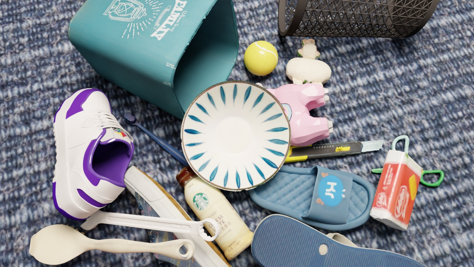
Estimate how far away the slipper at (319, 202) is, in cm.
56.3
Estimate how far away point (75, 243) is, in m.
0.467
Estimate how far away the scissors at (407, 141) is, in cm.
60.3
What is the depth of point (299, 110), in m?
0.571
